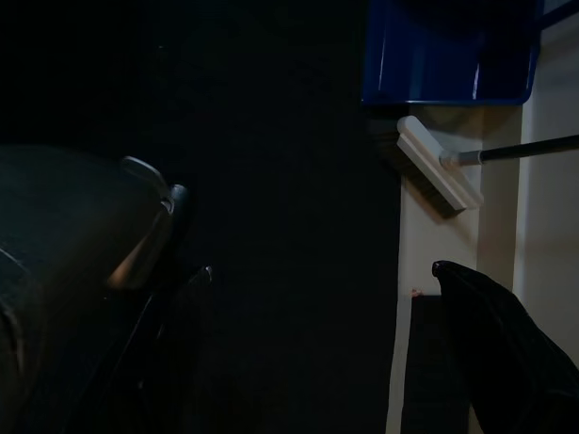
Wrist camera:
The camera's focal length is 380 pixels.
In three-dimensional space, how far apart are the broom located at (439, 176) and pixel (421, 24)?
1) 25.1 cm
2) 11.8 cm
1) 25.1 cm
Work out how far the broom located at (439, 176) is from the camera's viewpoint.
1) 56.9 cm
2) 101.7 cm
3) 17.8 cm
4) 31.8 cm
1) 56.9 cm
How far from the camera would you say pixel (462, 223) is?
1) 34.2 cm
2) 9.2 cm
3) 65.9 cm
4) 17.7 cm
3) 65.9 cm
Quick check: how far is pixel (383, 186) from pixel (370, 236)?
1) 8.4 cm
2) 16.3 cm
1) 8.4 cm
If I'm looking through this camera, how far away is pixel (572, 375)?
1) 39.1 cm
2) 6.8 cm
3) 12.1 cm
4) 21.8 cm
2) 6.8 cm
